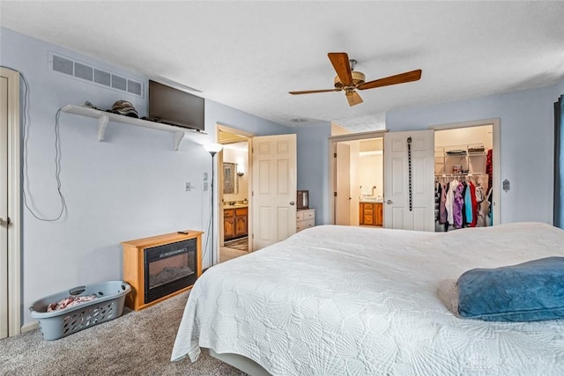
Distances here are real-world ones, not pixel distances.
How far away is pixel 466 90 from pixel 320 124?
99.0 inches

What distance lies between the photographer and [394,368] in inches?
38.4

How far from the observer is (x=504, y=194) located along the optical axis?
3.63 m

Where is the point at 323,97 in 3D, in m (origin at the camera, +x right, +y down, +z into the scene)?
(0.59, -1.28, 3.75)

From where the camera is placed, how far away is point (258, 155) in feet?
15.4

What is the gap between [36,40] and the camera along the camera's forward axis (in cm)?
227

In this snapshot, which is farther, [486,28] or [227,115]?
[227,115]

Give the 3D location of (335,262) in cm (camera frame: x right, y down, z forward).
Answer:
(33, 47, 167)

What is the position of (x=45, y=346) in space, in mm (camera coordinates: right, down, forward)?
(-1768, 1185, 1997)

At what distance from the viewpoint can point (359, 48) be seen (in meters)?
2.42

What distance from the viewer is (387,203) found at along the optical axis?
429cm

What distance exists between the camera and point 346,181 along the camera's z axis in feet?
19.7

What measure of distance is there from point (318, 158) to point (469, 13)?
363 cm

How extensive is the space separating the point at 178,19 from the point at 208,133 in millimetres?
1933

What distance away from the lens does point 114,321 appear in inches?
93.2

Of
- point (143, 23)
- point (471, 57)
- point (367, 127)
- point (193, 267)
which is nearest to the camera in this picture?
point (143, 23)

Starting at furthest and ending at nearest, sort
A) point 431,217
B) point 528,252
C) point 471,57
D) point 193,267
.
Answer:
point 431,217, point 193,267, point 471,57, point 528,252

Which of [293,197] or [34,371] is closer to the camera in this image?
[34,371]

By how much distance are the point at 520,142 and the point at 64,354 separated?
5283 mm

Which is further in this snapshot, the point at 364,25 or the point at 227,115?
the point at 227,115

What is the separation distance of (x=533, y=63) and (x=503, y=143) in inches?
47.4

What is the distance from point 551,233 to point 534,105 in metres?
2.65

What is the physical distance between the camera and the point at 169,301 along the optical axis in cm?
282
